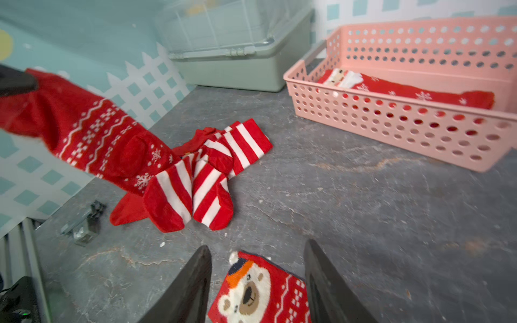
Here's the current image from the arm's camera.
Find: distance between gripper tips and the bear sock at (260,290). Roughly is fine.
Distance is 14 cm.
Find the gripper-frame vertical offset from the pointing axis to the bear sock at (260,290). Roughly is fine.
The gripper should go 12 cm down.
